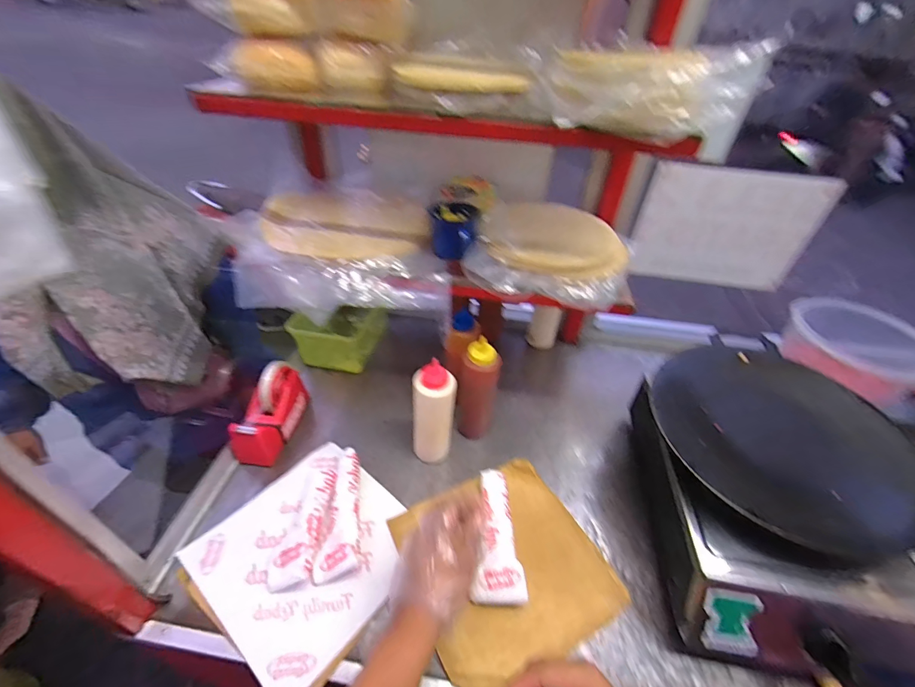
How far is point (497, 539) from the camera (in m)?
0.55
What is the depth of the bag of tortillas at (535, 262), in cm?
61.8
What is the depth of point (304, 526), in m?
0.56
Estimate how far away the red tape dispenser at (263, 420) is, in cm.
67.4
